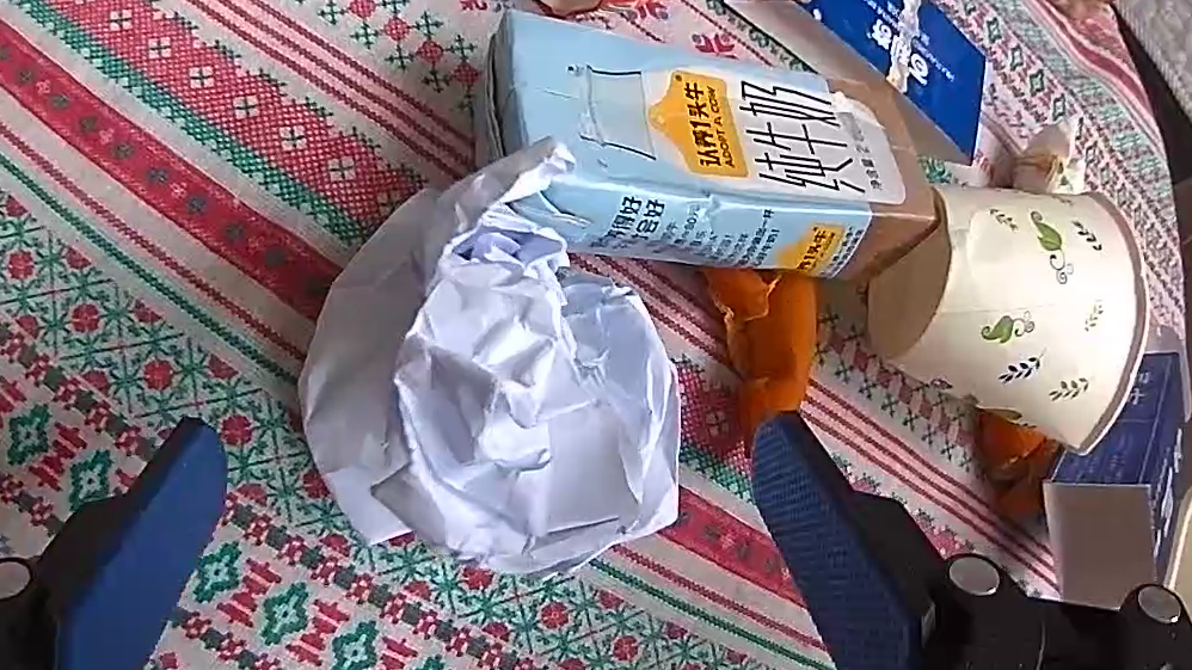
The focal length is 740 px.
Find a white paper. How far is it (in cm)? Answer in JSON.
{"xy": [487, 398], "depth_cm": 12.2}
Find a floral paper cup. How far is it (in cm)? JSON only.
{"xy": [1018, 306], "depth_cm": 15.8}
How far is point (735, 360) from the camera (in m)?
0.19
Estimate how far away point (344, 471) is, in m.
0.14
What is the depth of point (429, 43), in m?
0.19
